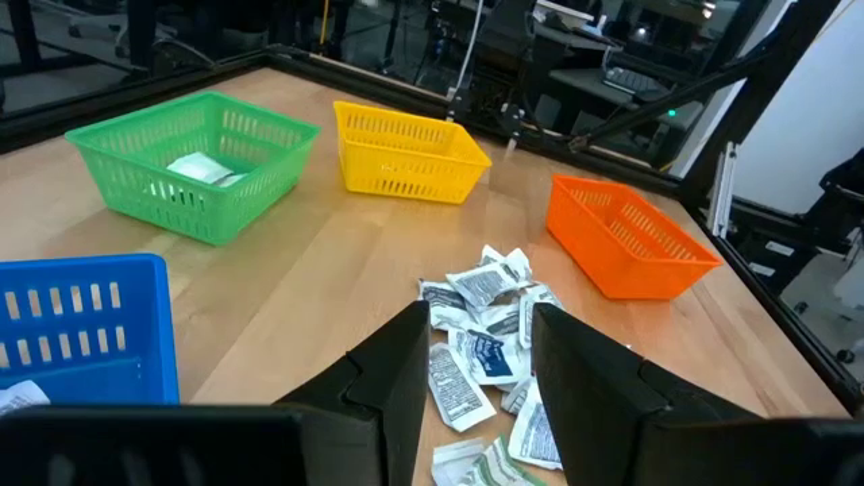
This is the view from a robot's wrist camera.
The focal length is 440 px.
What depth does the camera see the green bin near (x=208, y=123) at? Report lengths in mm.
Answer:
The green bin near (x=208, y=123) sits about 398 mm away.
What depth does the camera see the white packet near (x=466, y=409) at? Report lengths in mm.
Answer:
The white packet near (x=466, y=409) sits about 242 mm away.
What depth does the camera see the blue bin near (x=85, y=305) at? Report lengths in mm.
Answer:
The blue bin near (x=85, y=305) sits about 197 mm away.
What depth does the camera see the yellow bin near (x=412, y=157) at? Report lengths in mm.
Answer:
The yellow bin near (x=412, y=157) sits about 410 mm away.
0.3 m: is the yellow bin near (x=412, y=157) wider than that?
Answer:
no
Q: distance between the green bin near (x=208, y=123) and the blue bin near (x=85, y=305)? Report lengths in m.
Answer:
Approximately 0.250 m.
